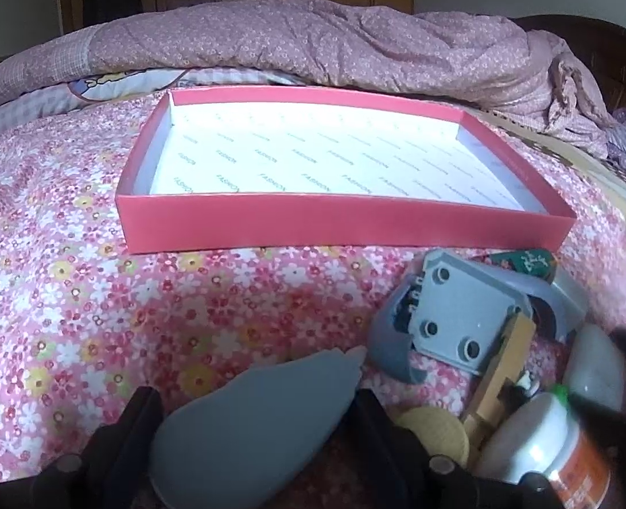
Prompt: Taking depth into account, what's the distance between the empty red box at (341, 223) and the rumpled pink quilt at (323, 43)?
Options: 67.9 centimetres | 147.2 centimetres
Response: 67.9 centimetres

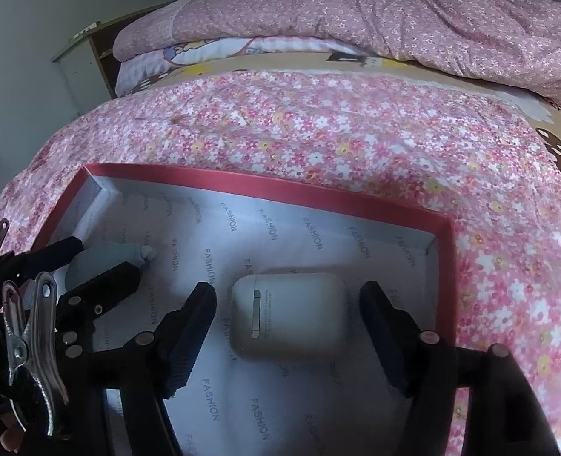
Prompt: Taking depth into account, what's the distance between the bedspread at (331, 132) and the spot at pixel (310, 48)?
Options: 37.1 centimetres | 21.0 centimetres | 65.5 centimetres | 11.9 centimetres
Response: 37.1 centimetres

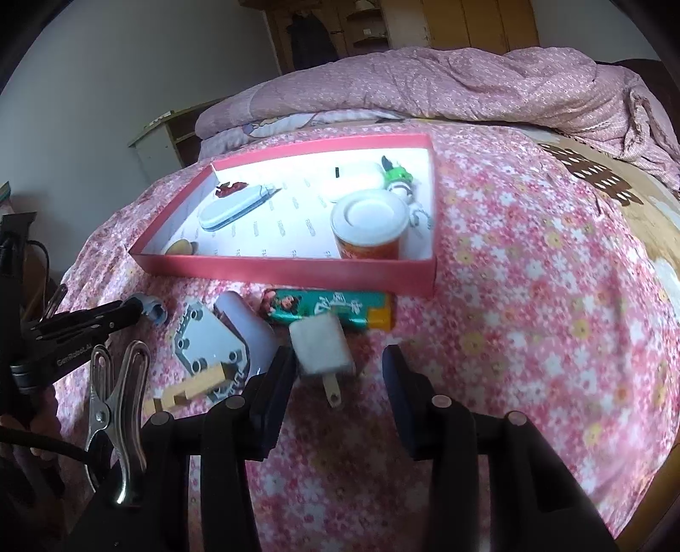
Prompt: Taking depth into account, what's the distance between the white lid at (369, 225) and the pale wooden block at (187, 391)?
Options: 6.8 centimetres | 13.3 centimetres | 9.5 centimetres | 4.8 centimetres
Response: 13.3 centimetres

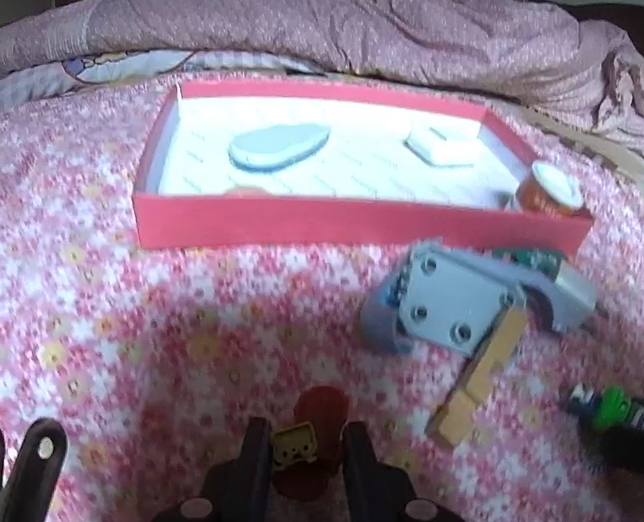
Prompt: Taking depth into account, what's the distance between the spot at pixel (10, 259) and the white block at (442, 141)?
Options: 29.6 centimetres | 55.7 centimetres
Response: 29.6 centimetres

